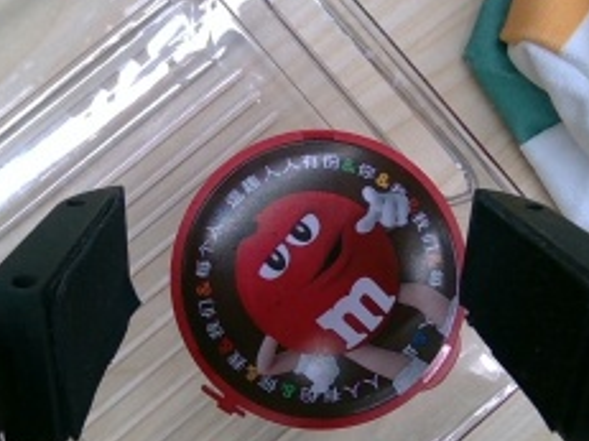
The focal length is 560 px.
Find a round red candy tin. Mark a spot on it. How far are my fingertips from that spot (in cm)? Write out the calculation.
Where the fingertips would meet: pixel (309, 236), depth ≈ 11.2 cm
Round red candy tin: pixel (317, 245), depth ≈ 11.8 cm
Forward = object depth - fingertip depth = 11.8 - 11.2 = 0.6 cm
Right of the fingertips ≈ 0.2 cm
Down from the fingertips ≈ 0.2 cm
Total distance = √(forward² + right² + down²) = √(0.6² + 0.2² + 0.2²) = 0.7 cm
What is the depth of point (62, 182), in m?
0.200
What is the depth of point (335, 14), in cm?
20.5
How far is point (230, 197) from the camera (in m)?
0.120
